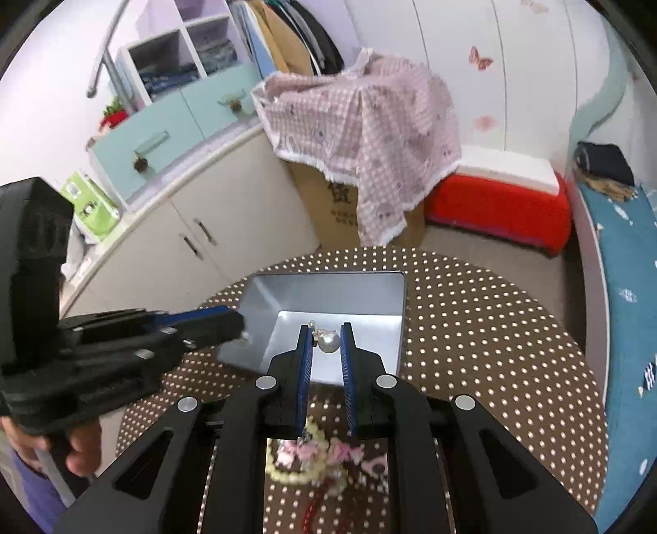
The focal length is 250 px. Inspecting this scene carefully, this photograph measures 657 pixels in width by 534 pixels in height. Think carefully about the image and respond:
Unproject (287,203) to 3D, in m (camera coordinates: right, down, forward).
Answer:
(-0.158, -0.310, 1.084)

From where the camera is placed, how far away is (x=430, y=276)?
260 millimetres

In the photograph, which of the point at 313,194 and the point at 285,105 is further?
the point at 313,194

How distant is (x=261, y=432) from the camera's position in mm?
61

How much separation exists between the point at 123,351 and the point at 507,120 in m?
1.51

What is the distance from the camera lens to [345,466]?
0.16m

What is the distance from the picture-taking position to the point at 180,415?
0.194ft

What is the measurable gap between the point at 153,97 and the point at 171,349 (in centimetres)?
95.6

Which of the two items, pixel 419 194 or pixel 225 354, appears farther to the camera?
pixel 419 194

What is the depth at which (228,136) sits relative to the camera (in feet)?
2.82

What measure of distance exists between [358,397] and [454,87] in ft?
4.74

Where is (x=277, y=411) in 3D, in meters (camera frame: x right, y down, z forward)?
(-0.014, 0.042, 0.070)

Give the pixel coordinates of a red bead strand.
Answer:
(310, 512)

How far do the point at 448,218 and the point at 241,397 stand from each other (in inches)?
52.25

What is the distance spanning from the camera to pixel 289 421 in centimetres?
6.6

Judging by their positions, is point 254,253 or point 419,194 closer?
point 419,194

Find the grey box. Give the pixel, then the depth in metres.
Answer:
[263, 298], 0.253 metres

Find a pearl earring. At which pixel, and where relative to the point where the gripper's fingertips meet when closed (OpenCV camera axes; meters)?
[329, 342], offset (0.002, -0.002, -0.004)

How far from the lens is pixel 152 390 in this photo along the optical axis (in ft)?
0.25

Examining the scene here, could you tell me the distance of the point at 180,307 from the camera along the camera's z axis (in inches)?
31.31
